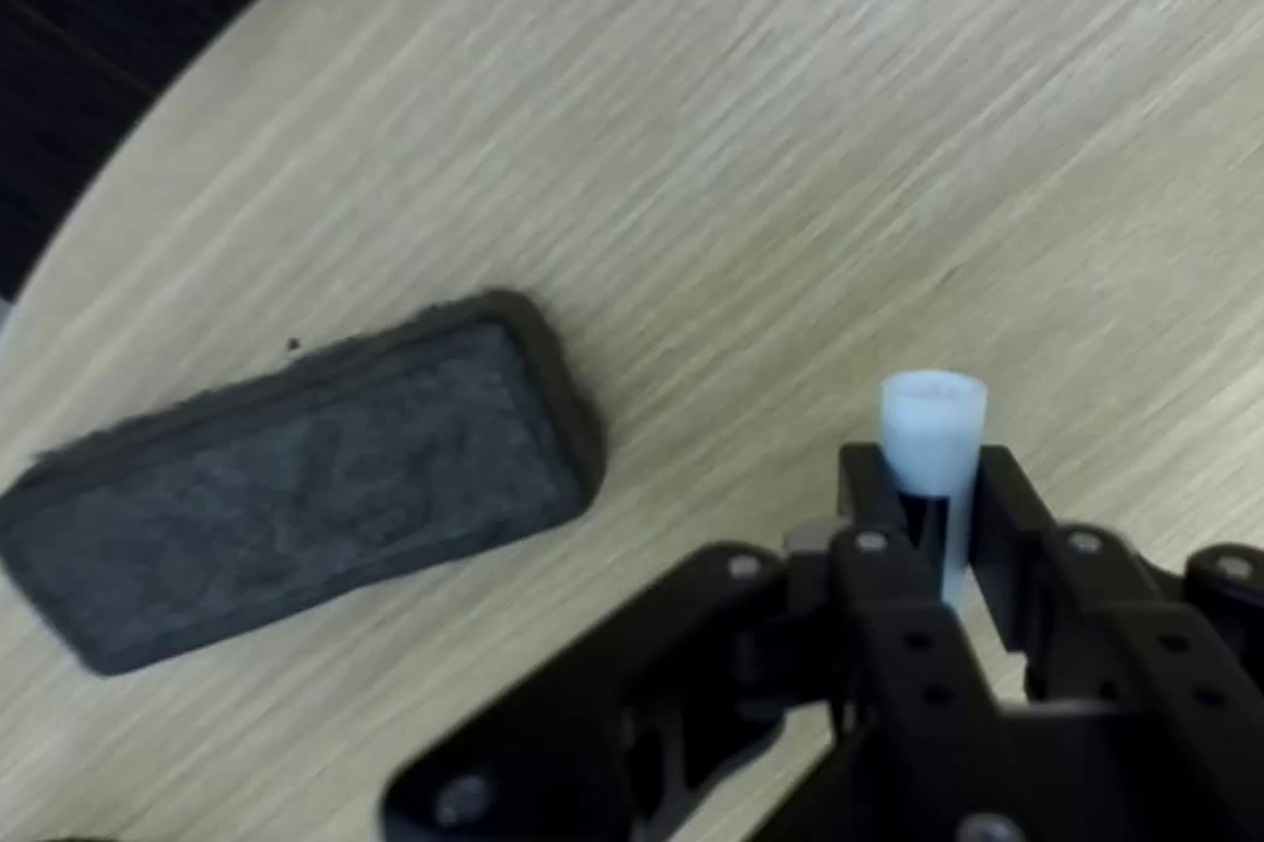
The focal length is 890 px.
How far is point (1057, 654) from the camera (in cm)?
12.5
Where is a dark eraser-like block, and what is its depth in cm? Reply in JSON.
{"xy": [295, 484], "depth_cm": 18.5}
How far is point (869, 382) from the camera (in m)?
0.214
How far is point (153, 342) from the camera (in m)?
0.200
